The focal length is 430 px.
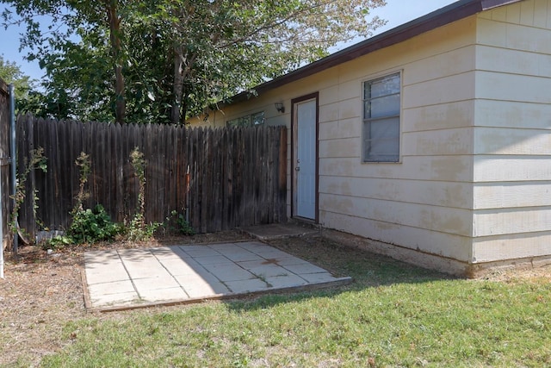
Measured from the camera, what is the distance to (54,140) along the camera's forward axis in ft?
21.6

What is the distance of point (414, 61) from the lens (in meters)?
5.55

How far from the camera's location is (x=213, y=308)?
3842mm

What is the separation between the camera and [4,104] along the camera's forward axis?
5.79 metres

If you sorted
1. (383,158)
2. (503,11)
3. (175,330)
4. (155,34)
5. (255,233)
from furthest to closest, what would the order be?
(155,34) → (255,233) → (383,158) → (503,11) → (175,330)

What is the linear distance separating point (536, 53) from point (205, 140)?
5.21 meters

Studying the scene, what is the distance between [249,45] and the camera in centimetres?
970

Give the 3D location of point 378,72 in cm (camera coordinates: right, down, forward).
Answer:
(149, -161, 616)

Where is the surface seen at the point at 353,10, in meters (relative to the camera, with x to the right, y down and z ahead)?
(1.90, -4.23, 10.39)

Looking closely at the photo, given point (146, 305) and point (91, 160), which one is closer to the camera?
point (146, 305)

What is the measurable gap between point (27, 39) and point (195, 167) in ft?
15.2

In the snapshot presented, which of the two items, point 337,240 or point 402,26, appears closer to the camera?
point 402,26

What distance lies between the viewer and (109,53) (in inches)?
319

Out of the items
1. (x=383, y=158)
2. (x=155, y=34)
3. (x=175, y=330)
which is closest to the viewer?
(x=175, y=330)

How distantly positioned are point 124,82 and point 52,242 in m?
3.93

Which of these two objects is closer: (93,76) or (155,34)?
(93,76)

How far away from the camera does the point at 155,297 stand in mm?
4164

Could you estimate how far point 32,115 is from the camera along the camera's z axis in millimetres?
6469

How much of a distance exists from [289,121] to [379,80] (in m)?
2.64

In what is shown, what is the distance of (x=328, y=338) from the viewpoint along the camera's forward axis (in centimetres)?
322

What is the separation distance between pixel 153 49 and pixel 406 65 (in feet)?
20.7

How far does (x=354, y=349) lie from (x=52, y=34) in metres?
8.74

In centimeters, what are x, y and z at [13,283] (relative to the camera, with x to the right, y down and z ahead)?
(-285, 109, 462)
